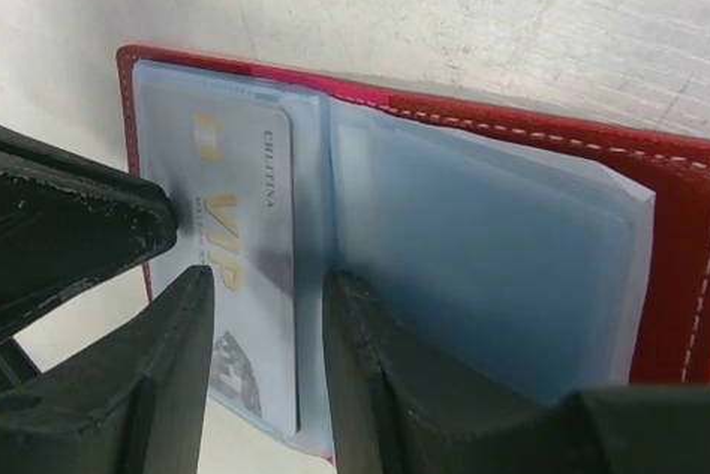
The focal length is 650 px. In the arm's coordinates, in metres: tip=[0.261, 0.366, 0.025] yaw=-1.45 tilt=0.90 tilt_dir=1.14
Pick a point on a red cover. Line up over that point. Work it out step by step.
Red cover: at (701, 173)
Spot straight below the gripper: (291, 268)
Offset right in the image: about 0.074 m
Offset up in the image: about 0.046 m
Image right, in the arm's axes = (cos(yaw), sin(yaw)) = (cos(-1.45), sin(-1.45)) = (0.121, -0.993)
Image up, in the arm's axes = (-sin(yaw), cos(yaw)) = (0.993, 0.121)
Move = offset right * image right + offset up * image up = 0.074 * (0.121, -0.993) + 0.046 * (0.993, 0.121) = (0.055, -0.068) m
Target = tip + move = (0.261, 0.366) + (0.055, -0.068) = (0.316, 0.298) m
Length of the move = sqrt(0.055^2 + (-0.068)^2) = 0.087 m
Lined up before the move (within 0.02 m)? 0.087 >= 0.02, so no
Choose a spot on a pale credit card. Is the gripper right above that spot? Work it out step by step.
Pale credit card: at (216, 143)
Spot straight below the gripper: (291, 268)
Offset right in the image: about -0.026 m
Offset up in the image: about 0.024 m
Image right, in the arm's axes = (cos(yaw), sin(yaw)) = (cos(-1.45), sin(-1.45)) = (0.121, -0.993)
Image up, in the arm's axes = (-sin(yaw), cos(yaw)) = (0.993, 0.121)
Move = offset right * image right + offset up * image up = -0.026 * (0.121, -0.993) + 0.024 * (0.993, 0.121) = (0.021, 0.029) m
Target = tip + move = (0.261, 0.366) + (0.021, 0.029) = (0.282, 0.395) m
Length of the move = sqrt(0.021^2 + 0.029^2) = 0.036 m
Lined up (within 0.02 m)? 0.036 >= 0.02, so no
